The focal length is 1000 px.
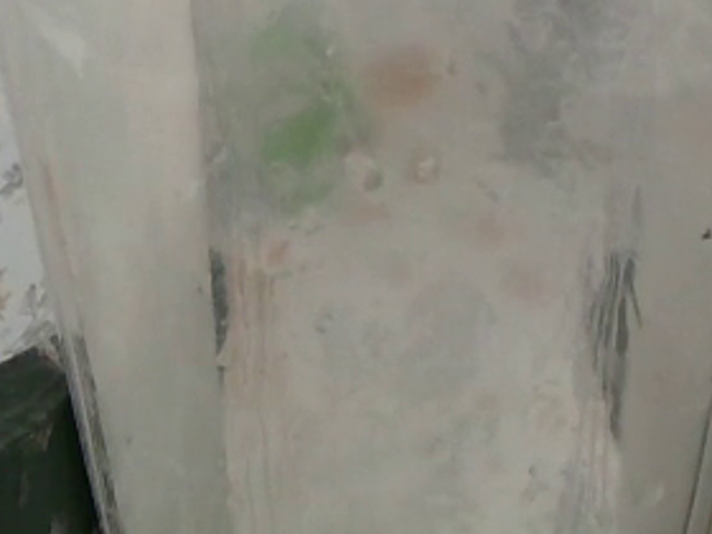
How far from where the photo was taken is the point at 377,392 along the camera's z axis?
71 mm

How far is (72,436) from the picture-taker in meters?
0.09

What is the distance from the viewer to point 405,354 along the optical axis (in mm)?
70

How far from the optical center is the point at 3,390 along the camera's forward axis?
0.10 metres

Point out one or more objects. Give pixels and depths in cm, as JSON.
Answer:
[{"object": "bottle", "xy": [410, 171], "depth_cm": 6.6}]
